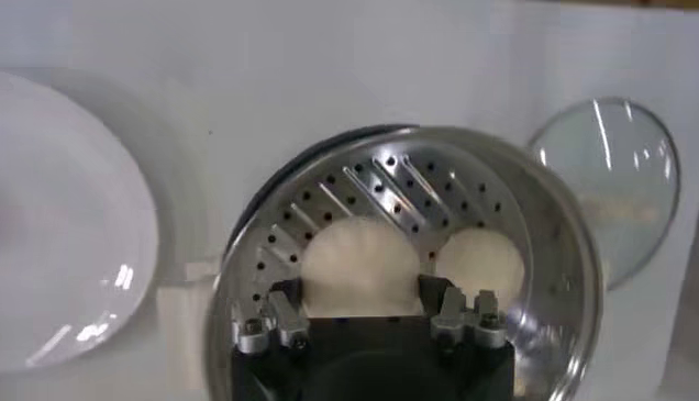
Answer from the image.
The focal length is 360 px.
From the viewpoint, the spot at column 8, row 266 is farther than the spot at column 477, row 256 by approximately 9.2cm.
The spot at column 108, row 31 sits 36.9cm from the camera.
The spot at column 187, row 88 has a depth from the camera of 39.3cm.
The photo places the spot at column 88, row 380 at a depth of 43.5cm.
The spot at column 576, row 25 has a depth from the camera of 45.8cm.
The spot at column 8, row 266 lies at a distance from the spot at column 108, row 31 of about 27.6cm.
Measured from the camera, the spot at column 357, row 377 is 13.1cm away.
